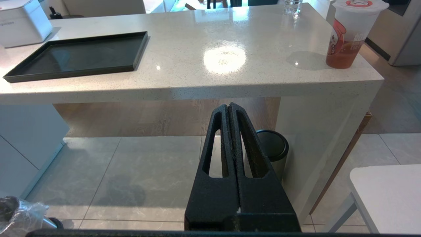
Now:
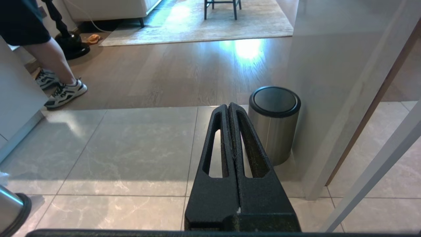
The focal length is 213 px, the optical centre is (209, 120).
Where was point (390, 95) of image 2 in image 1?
[370, 127]
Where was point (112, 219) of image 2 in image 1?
out of view
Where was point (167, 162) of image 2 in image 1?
[176, 190]
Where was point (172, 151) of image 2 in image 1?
[180, 180]
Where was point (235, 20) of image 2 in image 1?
hidden
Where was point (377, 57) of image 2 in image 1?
[337, 141]
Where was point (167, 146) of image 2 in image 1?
[176, 175]
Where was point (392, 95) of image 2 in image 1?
[372, 127]
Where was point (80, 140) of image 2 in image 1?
[99, 167]
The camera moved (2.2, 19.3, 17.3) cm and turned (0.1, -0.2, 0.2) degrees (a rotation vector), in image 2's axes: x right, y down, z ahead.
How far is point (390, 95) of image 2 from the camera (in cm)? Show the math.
Same point in image 1: (370, 127)
Lens distortion: small
Without the rotation = (370, 127) rotated by (-0.1, 0.2, -0.2) degrees = (371, 127)
Parallax in y = 127 - 95 = 32 px
Pixels from centre = 127 - 120 = 7 px
Depth = (focal length × move down - pixels from centre × move ahead) / parallax = (213 × 19.3 - 7 × 17.3) / 32 = (4110.9 - 121.1) / 32 = 3989.8 / 32 = 124.7 cm
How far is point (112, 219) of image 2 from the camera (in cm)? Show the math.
Same point in image 1: out of view, so can't triangulate
Depth by eye ≈ 84.1 cm
